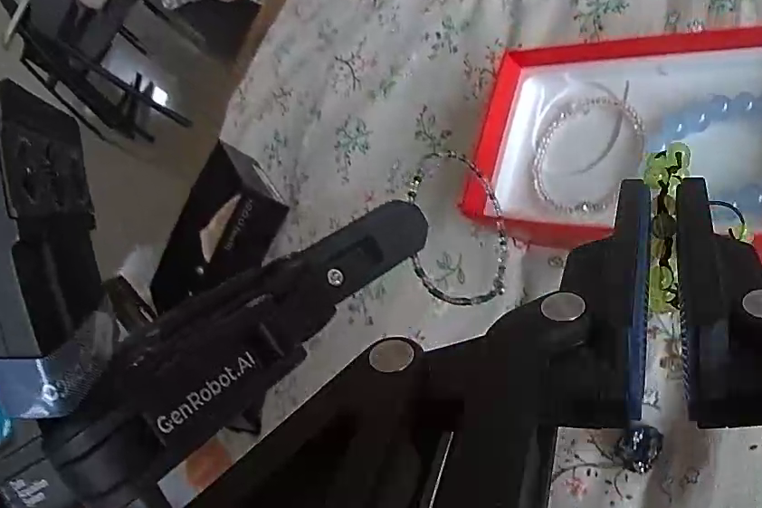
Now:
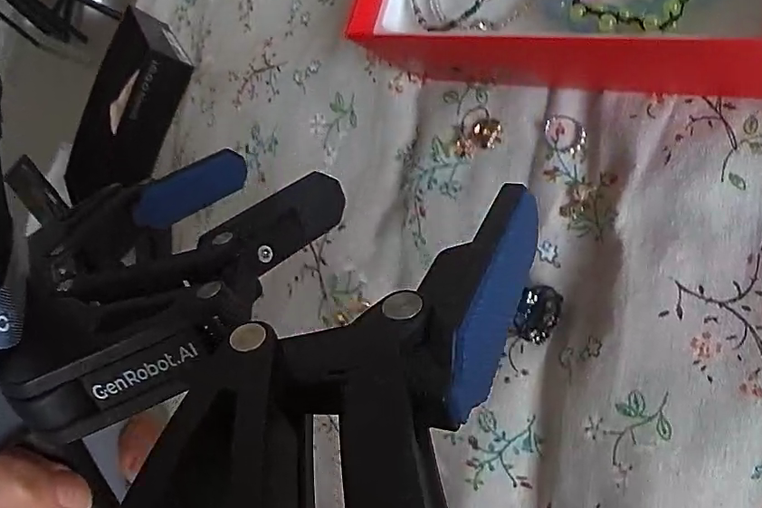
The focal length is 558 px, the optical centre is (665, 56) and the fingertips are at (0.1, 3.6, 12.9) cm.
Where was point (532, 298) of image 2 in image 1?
[637, 436]
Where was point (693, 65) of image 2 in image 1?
out of view
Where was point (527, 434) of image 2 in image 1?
out of view
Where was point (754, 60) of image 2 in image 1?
out of view
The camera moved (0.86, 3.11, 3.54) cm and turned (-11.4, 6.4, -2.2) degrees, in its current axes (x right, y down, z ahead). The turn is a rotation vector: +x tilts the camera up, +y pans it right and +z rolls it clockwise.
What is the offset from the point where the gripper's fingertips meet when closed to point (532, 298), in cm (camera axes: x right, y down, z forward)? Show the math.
Same point in image 1: (637, 436)
Lens distortion: too large to triangulate
Depth by eye ≈ 19.4 cm
Right of the camera ≈ -5.1 cm
Down from the camera ≈ 9.2 cm
Offset = (right, down, depth) − fingertips = (-5.1, 9.2, 19.4) − (0.1, 3.6, 12.9) = (-5.2, 5.6, 6.5) cm
If I closed now, would that point be between the fingertips? no
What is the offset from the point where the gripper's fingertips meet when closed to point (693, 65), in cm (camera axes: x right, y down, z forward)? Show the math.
Same point in image 1: out of view, so can't triangulate
Depth by eye ≈ 19.1 cm
Right of the camera = (x − centre x) × depth ÷ focal length = (693 − 665) × 19.1 ÷ 558 = 1.0 cm
Down from the camera = (y − centre y) × depth ÷ focal length = (65 − 56) × 19.1 ÷ 558 = 0.3 cm
Offset = (right, down, depth) − fingertips = (1.0, 0.3, 19.1) − (0.1, 3.6, 12.9) = (0.9, -3.3, 6.2) cm
If I closed now, would that point be between the fingertips? no
